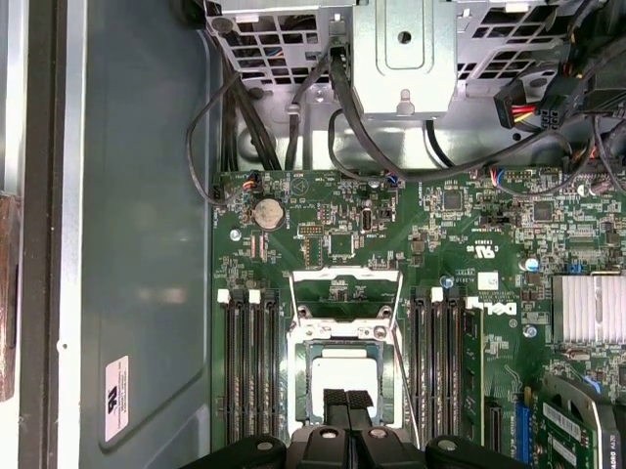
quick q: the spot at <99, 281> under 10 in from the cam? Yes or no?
Yes
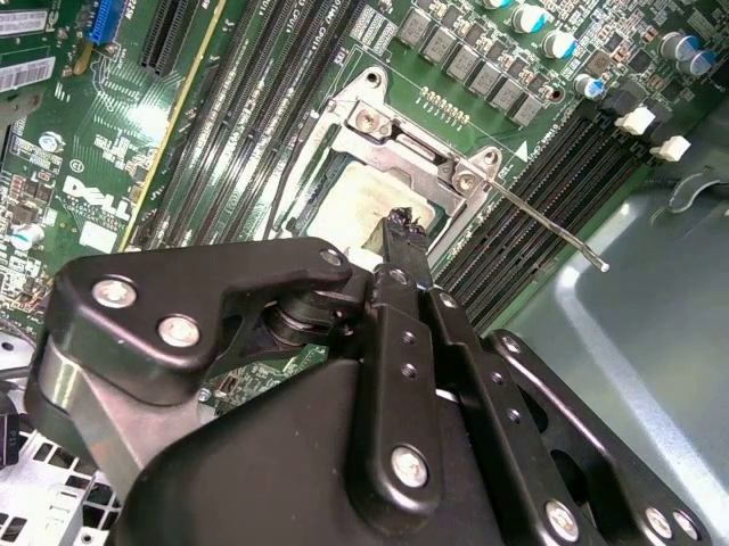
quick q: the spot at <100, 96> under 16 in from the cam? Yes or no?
Yes
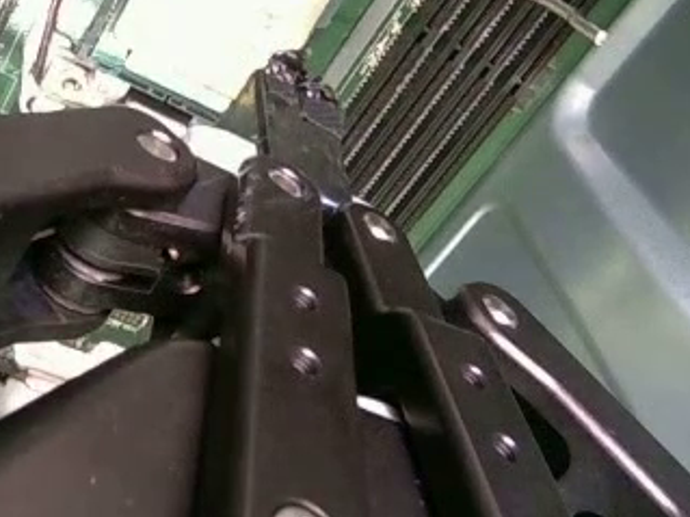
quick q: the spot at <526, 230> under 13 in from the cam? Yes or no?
Yes
